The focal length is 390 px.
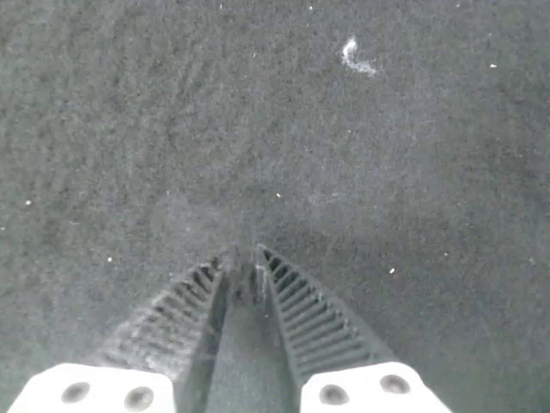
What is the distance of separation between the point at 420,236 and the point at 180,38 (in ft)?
0.363

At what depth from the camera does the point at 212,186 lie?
0.138 meters

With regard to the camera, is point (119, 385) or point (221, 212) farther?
point (221, 212)

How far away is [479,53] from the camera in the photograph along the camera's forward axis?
140mm

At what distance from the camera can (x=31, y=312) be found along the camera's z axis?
0.446 ft

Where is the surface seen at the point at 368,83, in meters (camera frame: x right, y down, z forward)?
(0.035, -0.042, 0.140)

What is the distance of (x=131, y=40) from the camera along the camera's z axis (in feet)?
0.466

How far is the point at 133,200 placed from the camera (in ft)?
0.451

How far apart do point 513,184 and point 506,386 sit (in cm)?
6.9

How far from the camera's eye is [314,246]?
0.136 m

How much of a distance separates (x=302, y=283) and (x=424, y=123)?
74mm

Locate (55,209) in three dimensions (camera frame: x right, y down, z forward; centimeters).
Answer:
(-7.5, 0.3, 13.8)

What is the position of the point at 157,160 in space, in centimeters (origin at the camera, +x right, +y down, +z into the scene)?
(-4.0, -1.5, 13.9)

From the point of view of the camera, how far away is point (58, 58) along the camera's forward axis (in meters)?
0.142

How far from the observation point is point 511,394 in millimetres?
131

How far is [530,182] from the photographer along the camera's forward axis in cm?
13.6

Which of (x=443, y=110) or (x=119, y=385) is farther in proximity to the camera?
(x=443, y=110)

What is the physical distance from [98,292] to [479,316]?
0.131 metres

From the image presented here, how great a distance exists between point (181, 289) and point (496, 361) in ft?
0.357

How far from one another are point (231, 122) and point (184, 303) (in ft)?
0.226
